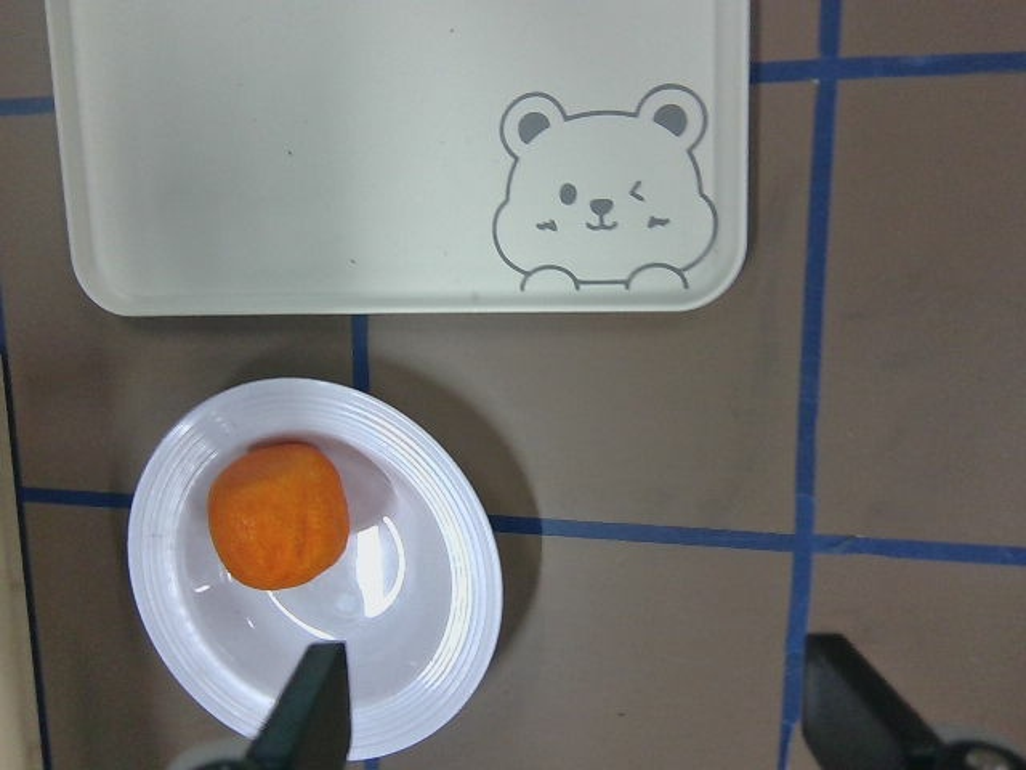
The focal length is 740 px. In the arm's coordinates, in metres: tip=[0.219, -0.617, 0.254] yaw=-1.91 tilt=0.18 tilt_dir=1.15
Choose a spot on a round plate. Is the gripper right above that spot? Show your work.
Round plate: pixel (411, 597)
Where the gripper would land: (622, 455)
Error right in the image ≈ -0.123 m
Error up in the image ≈ -0.086 m
Image right, in the arm's axes = (cos(yaw), sin(yaw)) = (cos(-1.91), sin(-1.91)) = (-0.333, -0.943)
Image up, in the arm's axes = (-sin(yaw), cos(yaw)) = (0.943, -0.333)
Move = error right · image right + error up · image up = -0.123 · (-0.333, -0.943) + (-0.086) · (0.943, -0.333) = (-0.040, 0.145) m
Target = tip + move = (0.219, -0.617) + (-0.040, 0.145) = (0.179, -0.472) m
Length of the move = √((-0.040)² + 0.145²) = 0.150 m
Lined up (within 0.02 m)? 0.150 ≥ 0.02, so no
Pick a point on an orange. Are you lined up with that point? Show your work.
Orange: pixel (276, 504)
Where the gripper would land: (622, 455)
Error right in the image ≈ -0.172 m
Error up in the image ≈ -0.017 m
Image right, in the arm's axes = (cos(yaw), sin(yaw)) = (cos(-1.91), sin(-1.91)) = (-0.333, -0.943)
Image up, in the arm's axes = (-sin(yaw), cos(yaw)) = (0.943, -0.333)
Move = error right · image right + error up · image up = -0.172 · (-0.333, -0.943) + (-0.017) · (0.943, -0.333) = (0.041, 0.168) m
Target = tip + move = (0.219, -0.617) + (0.041, 0.168) = (0.260, -0.449) m
Length of the move = √(0.041² + 0.168²) = 0.173 m
Lined up (within 0.02 m)? 0.173 ≥ 0.02, so no
